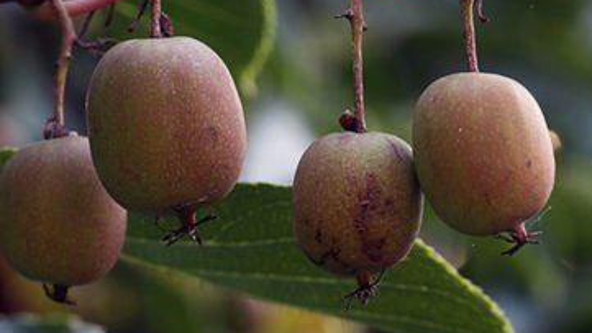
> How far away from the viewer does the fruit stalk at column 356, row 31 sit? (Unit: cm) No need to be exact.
The camera sees the fruit stalk at column 356, row 31 at a depth of 33 cm.
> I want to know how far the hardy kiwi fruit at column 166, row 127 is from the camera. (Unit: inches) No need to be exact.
From where the picture was taken, the hardy kiwi fruit at column 166, row 127 is about 13 in away.
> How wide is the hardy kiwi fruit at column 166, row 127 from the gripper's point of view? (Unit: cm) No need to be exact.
The width of the hardy kiwi fruit at column 166, row 127 is 2 cm.
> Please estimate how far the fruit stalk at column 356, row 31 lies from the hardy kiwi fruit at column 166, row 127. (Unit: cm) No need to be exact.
The distance from the fruit stalk at column 356, row 31 to the hardy kiwi fruit at column 166, row 127 is 3 cm.
